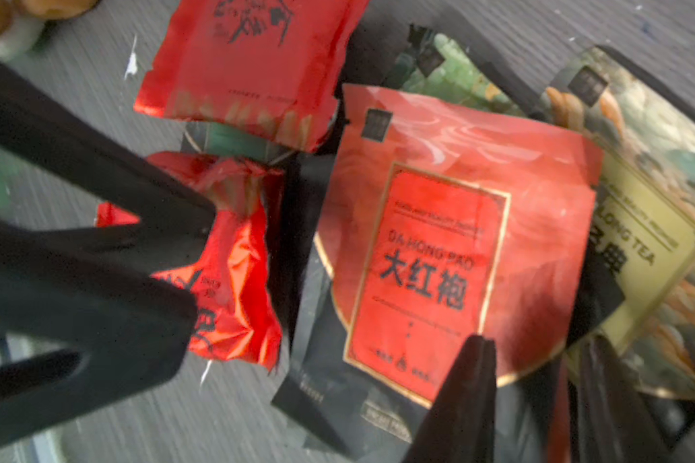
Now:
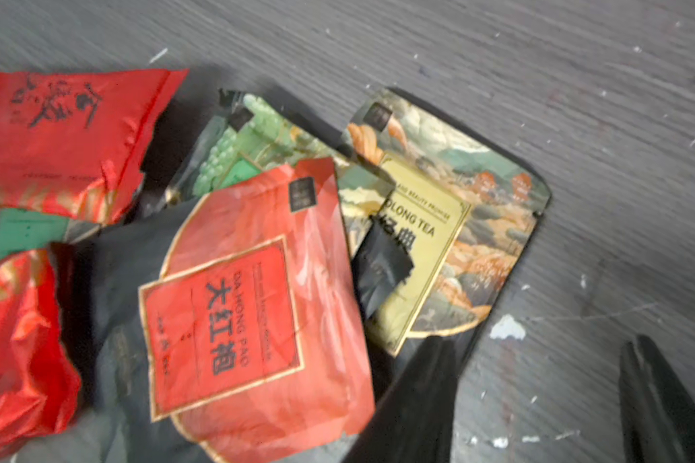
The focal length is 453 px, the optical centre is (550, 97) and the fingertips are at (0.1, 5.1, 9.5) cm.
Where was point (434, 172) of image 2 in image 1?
[661, 179]
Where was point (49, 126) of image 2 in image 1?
[247, 42]
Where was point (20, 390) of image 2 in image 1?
[232, 313]
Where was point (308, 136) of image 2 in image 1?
[505, 97]
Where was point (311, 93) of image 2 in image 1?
[502, 37]
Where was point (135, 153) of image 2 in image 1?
[328, 77]
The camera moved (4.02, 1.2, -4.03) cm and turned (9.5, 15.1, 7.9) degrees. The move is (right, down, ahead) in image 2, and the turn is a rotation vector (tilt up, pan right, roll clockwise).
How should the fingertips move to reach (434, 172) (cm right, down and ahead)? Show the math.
In image 1: (661, 179)
Lens distortion: small
With the camera's turn undone = (661, 179) rotated by (-9.5, -15.1, -7.9) degrees = (557, 248)
Disparity in x = 557 − 434 = 123 px
Pixels from centre = 557 − 550 = 7 px
Depth = (focal length × move right − pixels from centre × move ahead) ÷ disparity = (453 × 4.02 − 7 × (-4.03)) ÷ 123 = (1821.06 − (-28.21)) ÷ 123 = 1849.27 ÷ 123 = 15.0 cm
Right of the camera ≈ -3.8 cm
Down from the camera ≈ 2.3 cm
From the fingertips = (right, down, depth) − fingertips = (-3.8, 2.3, 15.0) − (0.1, 5.1, 9.5) = (-3.9, -2.8, 5.5) cm
Is that point where the fingertips would close? no
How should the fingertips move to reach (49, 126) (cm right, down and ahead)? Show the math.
In image 1: (247, 42)
Lens distortion: small, but non-square pixels can throw off triangulation
Estimated depth ≈ 16.5 cm
Right of the camera = (x − centre x) × depth ÷ focal length = (49 − 550) × 16.5 ÷ 453 = -18.2 cm
Down from the camera = (y − centre y) × depth ÷ focal length = (126 − 97) × 16.5 ÷ 453 = 1.1 cm
From the fingertips = (right, down, depth) − fingertips = (-18.2, 1.1, 16.5) − (0.1, 5.1, 9.5) = (-18.3, -4.0, 7.0) cm
Is that point where the fingertips would close? no
